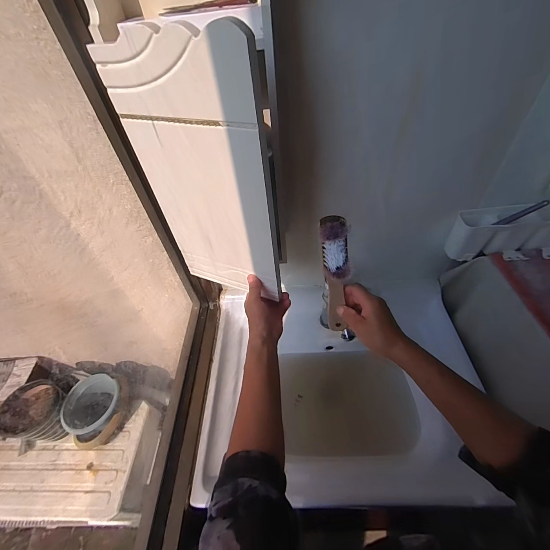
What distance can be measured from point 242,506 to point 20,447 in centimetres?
131.8

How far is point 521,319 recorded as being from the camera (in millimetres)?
513

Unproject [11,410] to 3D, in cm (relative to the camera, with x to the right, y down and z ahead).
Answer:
(-99.6, 51.4, 104.6)

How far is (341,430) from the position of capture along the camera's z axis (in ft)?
2.51

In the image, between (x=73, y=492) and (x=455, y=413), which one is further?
(x=73, y=492)

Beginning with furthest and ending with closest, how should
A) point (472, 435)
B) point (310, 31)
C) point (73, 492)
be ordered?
1. point (73, 492)
2. point (310, 31)
3. point (472, 435)

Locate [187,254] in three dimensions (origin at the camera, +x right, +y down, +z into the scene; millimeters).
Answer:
(-167, -39, 527)

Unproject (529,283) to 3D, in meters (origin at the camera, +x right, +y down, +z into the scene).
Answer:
(0.503, 0.017, 0.545)

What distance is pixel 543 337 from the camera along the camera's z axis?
0.48m

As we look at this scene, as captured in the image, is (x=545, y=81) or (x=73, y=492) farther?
(x=73, y=492)

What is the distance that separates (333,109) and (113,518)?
1.38 metres

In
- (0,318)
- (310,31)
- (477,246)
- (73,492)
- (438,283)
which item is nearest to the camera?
(310,31)

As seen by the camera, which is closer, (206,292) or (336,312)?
(336,312)

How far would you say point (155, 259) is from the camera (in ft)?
2.40

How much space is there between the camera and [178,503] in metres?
0.49

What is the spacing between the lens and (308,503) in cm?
49.4

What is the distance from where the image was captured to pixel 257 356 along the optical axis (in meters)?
0.42

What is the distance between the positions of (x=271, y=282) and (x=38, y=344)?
3.841 feet

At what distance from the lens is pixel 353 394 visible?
77.9 centimetres

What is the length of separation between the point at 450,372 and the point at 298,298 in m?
0.45

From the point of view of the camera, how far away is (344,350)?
74.8 centimetres

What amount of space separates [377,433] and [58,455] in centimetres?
121.3

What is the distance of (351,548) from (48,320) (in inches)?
52.28
